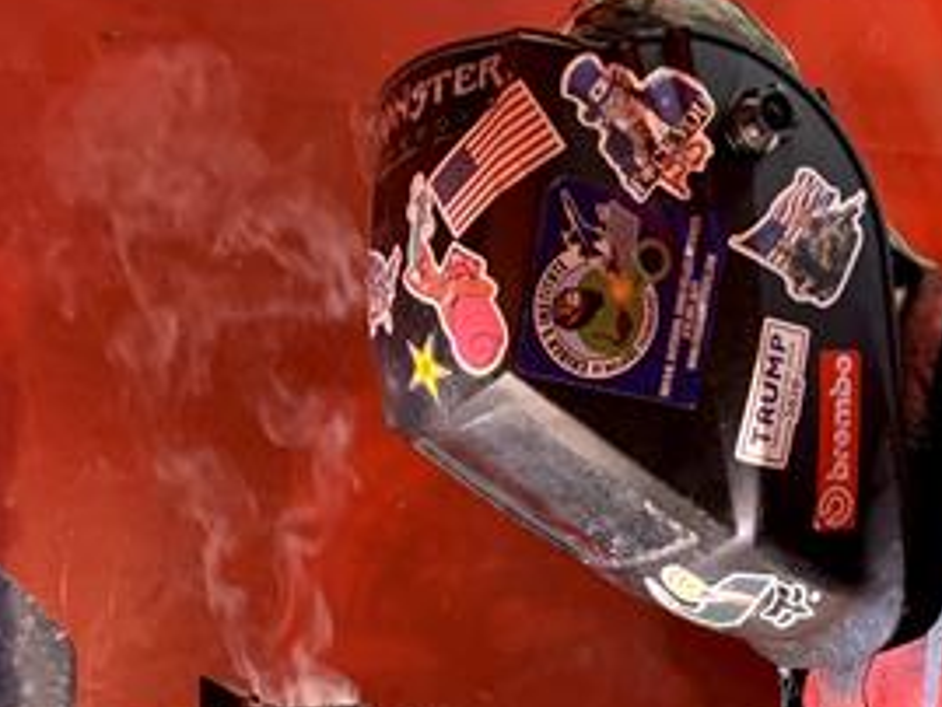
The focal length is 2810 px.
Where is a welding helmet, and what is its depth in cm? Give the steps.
Position in the image: (649, 320)
Opposite edges: (467, 47), (873, 649)
Apparent span = √((873 - 467)² + (649 - 47)²) = 726 px
Real span ≈ 37.5 cm
Distance = focal length · real span / apparent span = 2810 · 37.5 / 726 = 145.1 cm
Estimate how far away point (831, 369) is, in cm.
144.1
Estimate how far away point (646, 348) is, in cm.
144.2
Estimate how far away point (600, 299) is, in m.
1.442
